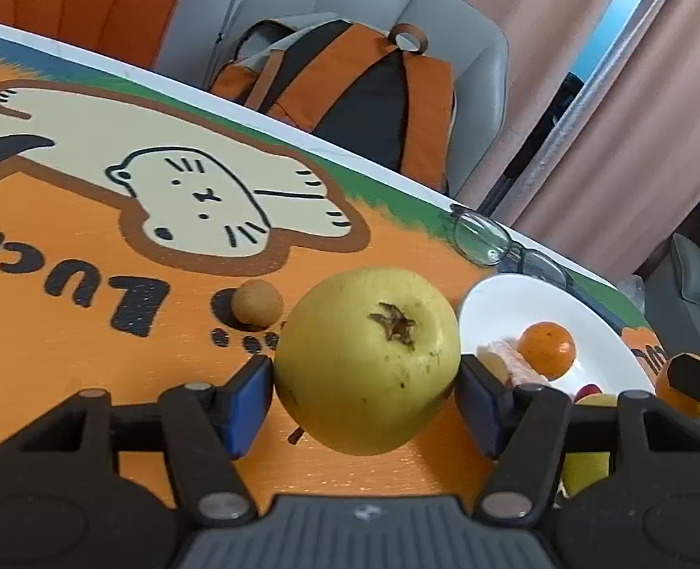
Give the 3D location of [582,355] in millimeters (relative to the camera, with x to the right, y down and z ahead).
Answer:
(186, 60, 355)

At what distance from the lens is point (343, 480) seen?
22.5cm

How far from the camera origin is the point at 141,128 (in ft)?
1.128

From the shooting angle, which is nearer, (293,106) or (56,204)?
(56,204)

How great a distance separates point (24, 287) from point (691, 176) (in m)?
2.097

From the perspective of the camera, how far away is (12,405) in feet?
0.564

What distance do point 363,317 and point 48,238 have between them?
0.212 m

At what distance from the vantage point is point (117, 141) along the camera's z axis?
0.322 m

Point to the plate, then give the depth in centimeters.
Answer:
(526, 301), 34.8 centimeters

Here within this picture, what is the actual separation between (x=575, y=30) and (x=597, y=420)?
158.2 centimetres

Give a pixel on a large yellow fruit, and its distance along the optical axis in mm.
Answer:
(367, 359), 123 mm

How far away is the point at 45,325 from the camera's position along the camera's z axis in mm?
205

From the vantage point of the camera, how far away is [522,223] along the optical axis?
1740 millimetres

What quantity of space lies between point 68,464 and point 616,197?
1.922 meters

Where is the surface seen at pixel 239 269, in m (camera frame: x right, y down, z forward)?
(-0.068, -0.009, 0.293)

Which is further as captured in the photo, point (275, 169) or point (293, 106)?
point (293, 106)

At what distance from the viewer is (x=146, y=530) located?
0.054 meters

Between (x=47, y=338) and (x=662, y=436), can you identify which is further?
(x=47, y=338)

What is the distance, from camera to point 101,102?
0.346 meters
